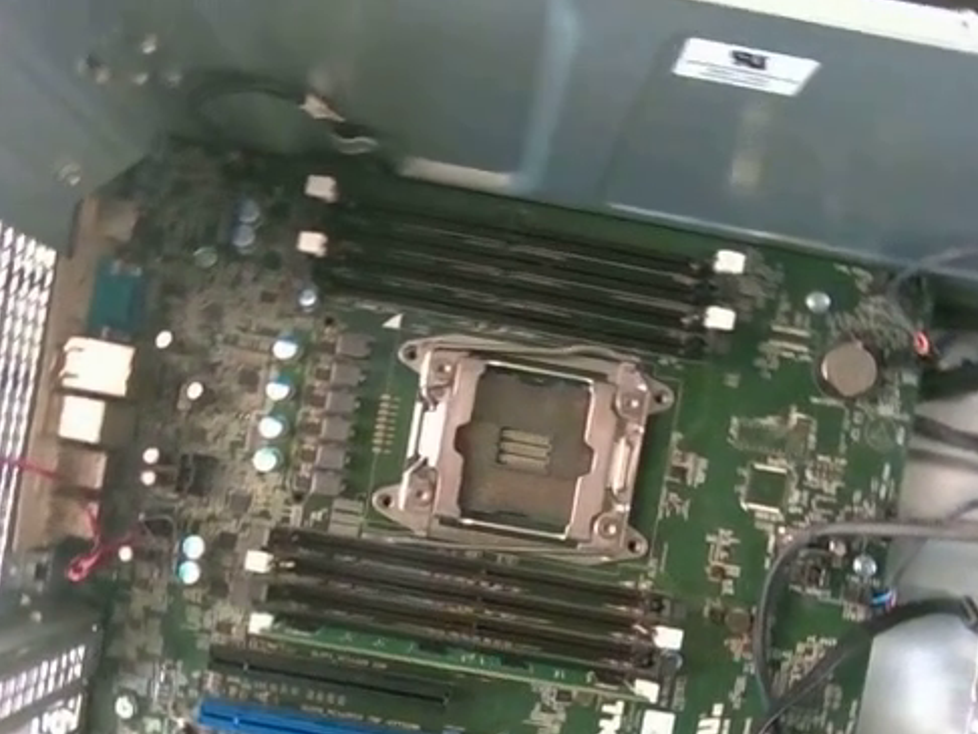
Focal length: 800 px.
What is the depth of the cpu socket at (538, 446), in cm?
29.7
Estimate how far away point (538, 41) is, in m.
0.197
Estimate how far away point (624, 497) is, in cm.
29.4
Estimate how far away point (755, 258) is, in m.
0.298
